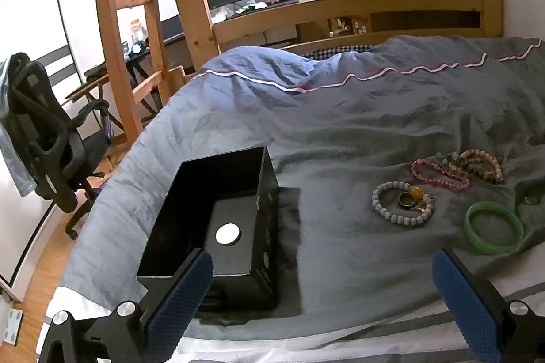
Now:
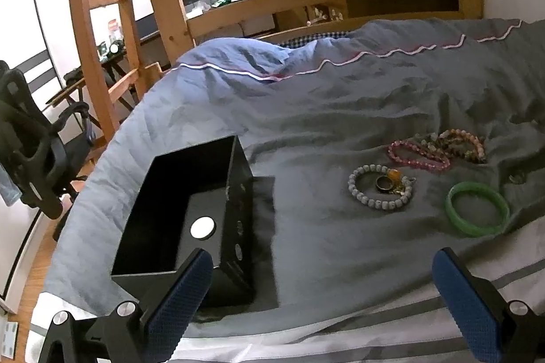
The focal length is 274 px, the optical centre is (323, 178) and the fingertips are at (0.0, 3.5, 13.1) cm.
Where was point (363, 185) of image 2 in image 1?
[386, 201]
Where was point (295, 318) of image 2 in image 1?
[317, 325]
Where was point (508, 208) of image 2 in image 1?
[523, 228]
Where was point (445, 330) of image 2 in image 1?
[457, 340]
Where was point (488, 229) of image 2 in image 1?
[503, 248]
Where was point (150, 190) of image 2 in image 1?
[176, 195]
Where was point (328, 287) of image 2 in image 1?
[350, 297]
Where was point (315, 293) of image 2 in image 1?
[338, 303]
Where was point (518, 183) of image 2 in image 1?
[533, 204]
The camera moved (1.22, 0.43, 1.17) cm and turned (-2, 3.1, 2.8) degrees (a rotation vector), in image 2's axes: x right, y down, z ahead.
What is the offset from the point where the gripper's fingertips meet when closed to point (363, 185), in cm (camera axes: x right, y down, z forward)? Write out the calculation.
Same point in image 1: (386, 201)
Lens distortion: small
Without the rotation = (386, 201) rotated by (2, -3.1, -2.8) degrees = (371, 188)
Shift in x = 371 - 363 = 8 px, too small to triangulate
Estimated depth ≈ 30.2 cm
Right of the camera = (x - centre x) · depth / focal length = (363 - 323) · 30.2 / 274 = 4.4 cm
Down from the camera = (y - centre y) · depth / focal length = (185 - 178) · 30.2 / 274 = 0.8 cm
From the fingertips = (right, down, depth) - fingertips = (4.4, 0.8, 30.2) - (0.0, 3.5, 13.1) = (4.4, -2.7, 17.1) cm
Between the fingers? no
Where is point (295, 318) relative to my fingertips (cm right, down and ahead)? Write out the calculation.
Same point in image 1: (317, 325)
Lens distortion: too large to triangulate
Estimated depth ≈ 19.2 cm
Right of the camera ≈ -2.2 cm
Down from the camera ≈ 10.9 cm
From the fingertips = (right, down, depth) - fingertips = (-2.2, 10.9, 19.2) - (0.0, 3.5, 13.1) = (-2.2, 7.4, 6.1) cm
Between the fingers? no
